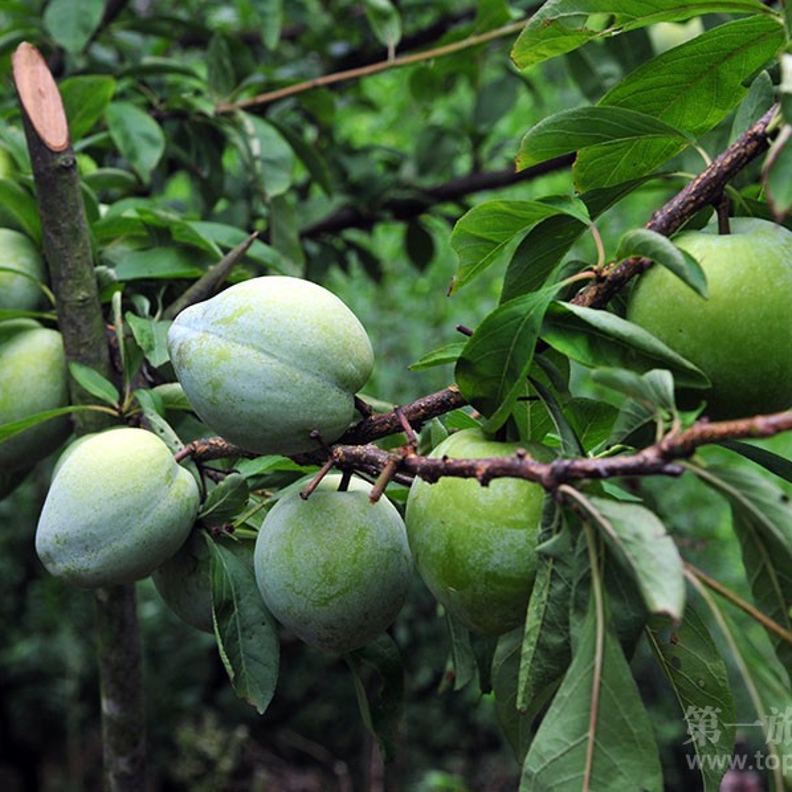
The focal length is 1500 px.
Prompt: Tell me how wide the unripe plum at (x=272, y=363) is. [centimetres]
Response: 4.6 centimeters

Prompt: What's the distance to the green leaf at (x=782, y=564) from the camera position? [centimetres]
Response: 33.9 centimeters

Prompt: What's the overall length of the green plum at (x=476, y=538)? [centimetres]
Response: 5.1 centimeters

